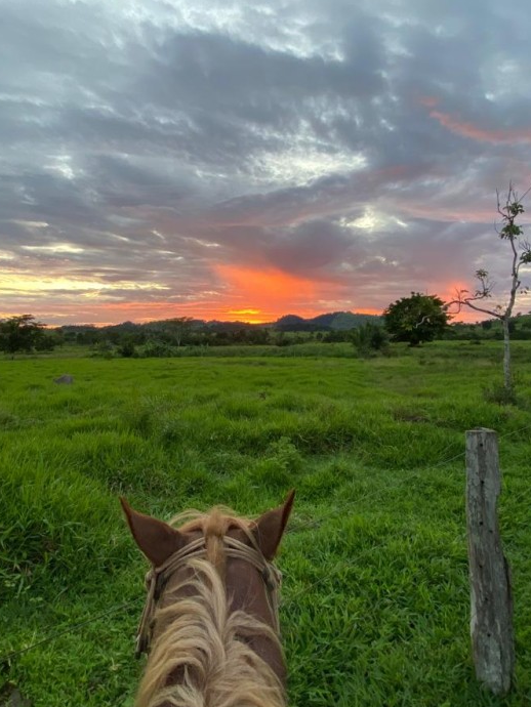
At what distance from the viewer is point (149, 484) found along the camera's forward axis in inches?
272

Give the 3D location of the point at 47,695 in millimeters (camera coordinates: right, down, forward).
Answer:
(-1359, 2122, 3295)

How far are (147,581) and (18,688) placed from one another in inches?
94.2

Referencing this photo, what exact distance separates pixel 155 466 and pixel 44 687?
155 inches

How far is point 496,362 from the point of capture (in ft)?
85.8

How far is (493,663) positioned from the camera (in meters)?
3.33

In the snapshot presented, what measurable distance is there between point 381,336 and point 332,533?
3356 cm

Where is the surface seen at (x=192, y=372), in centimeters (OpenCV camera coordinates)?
(-313, 80, 2201)

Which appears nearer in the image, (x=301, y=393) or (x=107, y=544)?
(x=107, y=544)

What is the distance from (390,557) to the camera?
16.3ft

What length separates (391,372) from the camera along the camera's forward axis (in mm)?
23287

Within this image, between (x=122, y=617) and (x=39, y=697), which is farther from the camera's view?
(x=122, y=617)

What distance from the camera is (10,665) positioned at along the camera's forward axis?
3494 mm

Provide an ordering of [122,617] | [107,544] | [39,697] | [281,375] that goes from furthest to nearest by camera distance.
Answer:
1. [281,375]
2. [107,544]
3. [122,617]
4. [39,697]

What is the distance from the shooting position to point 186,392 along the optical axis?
46.0ft

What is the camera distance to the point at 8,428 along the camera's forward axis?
359 inches

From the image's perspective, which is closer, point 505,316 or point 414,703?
point 414,703

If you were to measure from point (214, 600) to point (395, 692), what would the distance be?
8.48 feet

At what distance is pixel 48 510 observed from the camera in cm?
498

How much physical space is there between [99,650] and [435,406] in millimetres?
8989

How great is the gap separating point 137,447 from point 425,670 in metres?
5.03

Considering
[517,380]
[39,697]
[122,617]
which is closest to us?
[39,697]

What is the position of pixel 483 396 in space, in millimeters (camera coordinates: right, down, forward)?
(5291, 1030, 13098)
